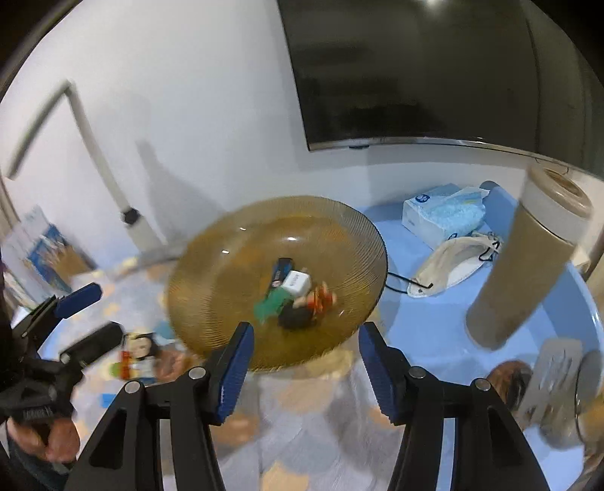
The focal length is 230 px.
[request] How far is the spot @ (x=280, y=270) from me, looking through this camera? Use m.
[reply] 0.336 m.
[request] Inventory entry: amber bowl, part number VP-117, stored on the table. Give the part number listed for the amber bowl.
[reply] VP-117
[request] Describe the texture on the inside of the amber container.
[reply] It has fine ridges running around its inner surface.
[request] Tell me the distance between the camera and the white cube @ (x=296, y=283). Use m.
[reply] 0.296 m.
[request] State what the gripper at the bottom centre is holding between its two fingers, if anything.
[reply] Its two fingers are spread apart and don't appear to be holding anything.
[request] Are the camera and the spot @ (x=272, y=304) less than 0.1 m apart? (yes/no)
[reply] No.
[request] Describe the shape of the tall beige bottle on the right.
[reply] It is a tall cylinder with a rounded base.
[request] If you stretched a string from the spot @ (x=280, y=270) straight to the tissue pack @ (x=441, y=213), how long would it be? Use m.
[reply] 0.266 m.
